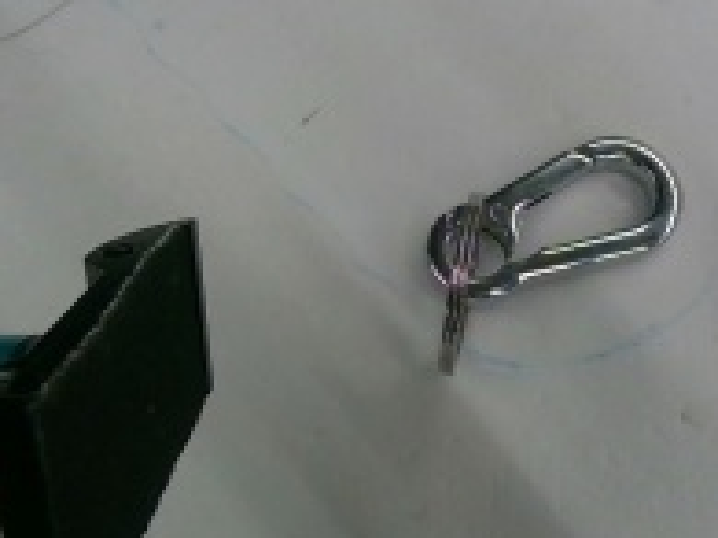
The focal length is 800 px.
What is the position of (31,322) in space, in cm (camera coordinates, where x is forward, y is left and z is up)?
(15.1, 5.9, -1.0)

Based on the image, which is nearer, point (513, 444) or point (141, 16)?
point (513, 444)

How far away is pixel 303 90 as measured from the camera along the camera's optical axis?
15.8cm

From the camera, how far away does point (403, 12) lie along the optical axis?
161 mm

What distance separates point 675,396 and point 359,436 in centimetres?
5.5

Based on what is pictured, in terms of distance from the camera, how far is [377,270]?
0.484 ft

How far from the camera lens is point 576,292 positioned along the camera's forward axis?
0.14 m

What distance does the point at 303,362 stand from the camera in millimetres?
144

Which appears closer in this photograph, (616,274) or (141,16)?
(616,274)

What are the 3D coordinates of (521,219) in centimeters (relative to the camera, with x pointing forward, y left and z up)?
(14.6, -3.0, 0.9)

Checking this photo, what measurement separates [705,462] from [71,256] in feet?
0.39

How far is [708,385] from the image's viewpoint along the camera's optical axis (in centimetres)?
13.7

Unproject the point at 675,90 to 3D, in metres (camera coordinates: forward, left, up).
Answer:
(0.151, -0.062, 0.035)

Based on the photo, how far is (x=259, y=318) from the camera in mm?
147

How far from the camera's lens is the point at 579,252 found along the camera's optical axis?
5.60 inches

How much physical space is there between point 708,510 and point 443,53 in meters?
0.10

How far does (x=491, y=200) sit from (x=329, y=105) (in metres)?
0.04

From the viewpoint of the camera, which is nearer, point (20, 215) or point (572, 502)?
point (572, 502)

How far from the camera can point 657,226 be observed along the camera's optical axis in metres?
0.14

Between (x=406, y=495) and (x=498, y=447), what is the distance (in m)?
0.02

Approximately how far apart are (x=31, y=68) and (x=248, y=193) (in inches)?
2.11
